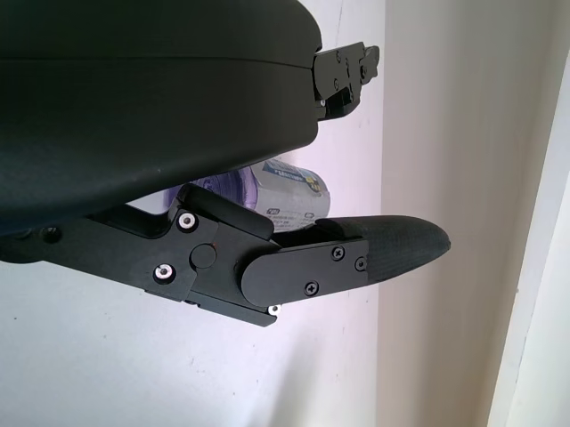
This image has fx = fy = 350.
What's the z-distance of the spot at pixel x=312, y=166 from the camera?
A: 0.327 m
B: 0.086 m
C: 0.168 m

A

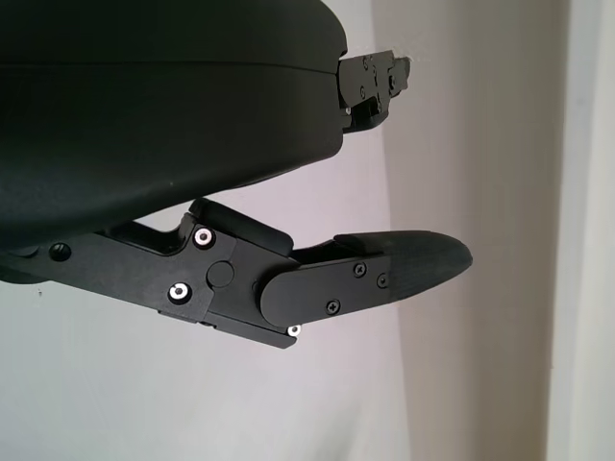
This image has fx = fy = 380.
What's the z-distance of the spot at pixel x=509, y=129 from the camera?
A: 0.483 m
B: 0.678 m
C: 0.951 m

A

